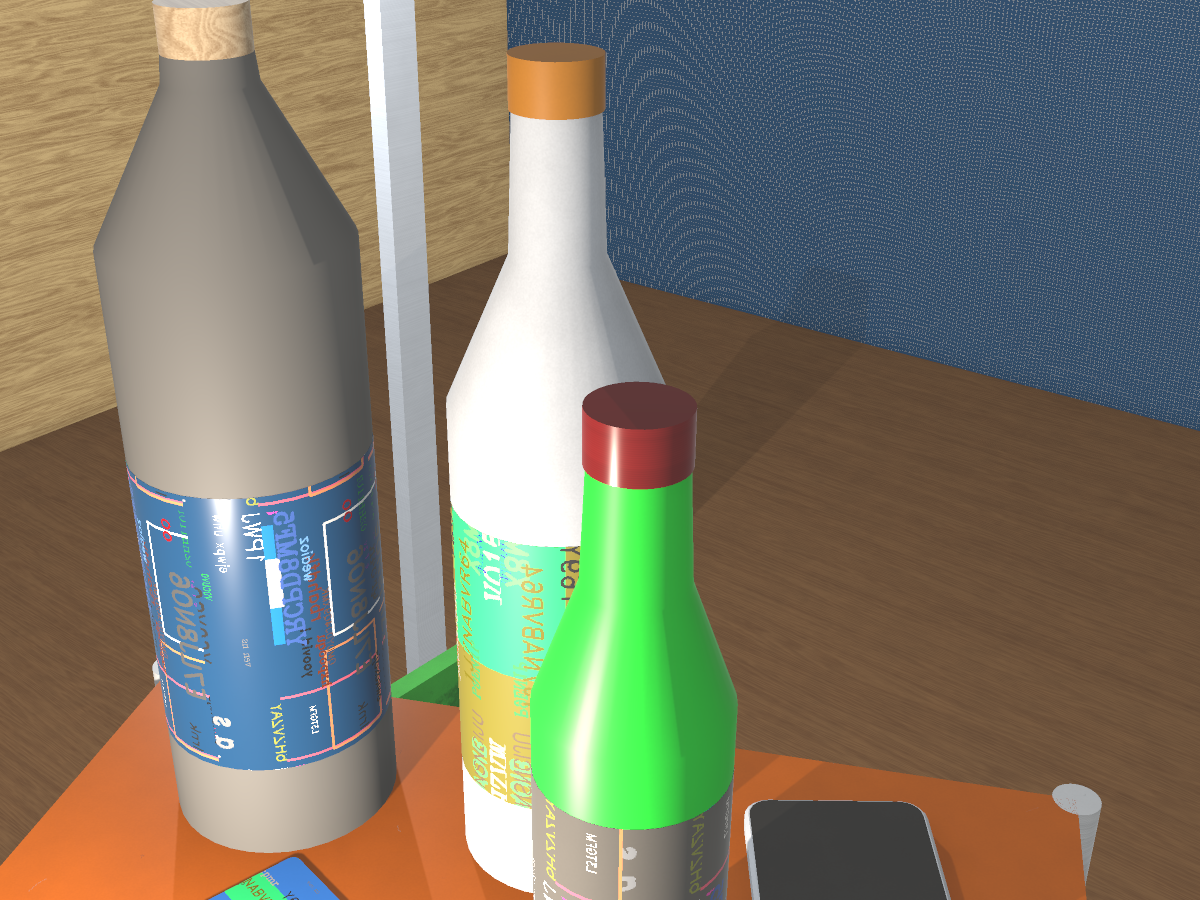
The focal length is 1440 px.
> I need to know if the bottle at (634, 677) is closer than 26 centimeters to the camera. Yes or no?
No
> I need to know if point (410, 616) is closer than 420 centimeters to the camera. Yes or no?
Yes
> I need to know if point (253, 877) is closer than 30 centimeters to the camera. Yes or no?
No
